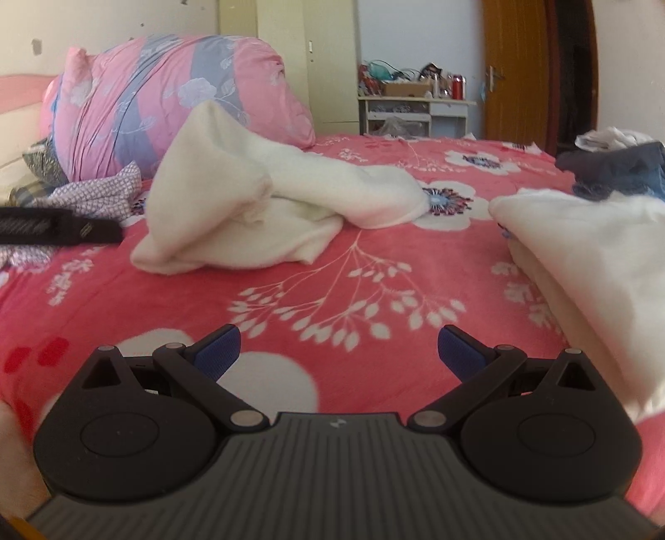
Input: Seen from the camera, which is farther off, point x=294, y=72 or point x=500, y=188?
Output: Point x=294, y=72
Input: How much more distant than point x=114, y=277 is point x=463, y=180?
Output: 11.4 inches
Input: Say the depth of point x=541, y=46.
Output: 66.9 inches
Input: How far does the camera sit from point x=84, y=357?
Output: 8.3 inches
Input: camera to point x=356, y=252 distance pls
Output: 14.8 inches
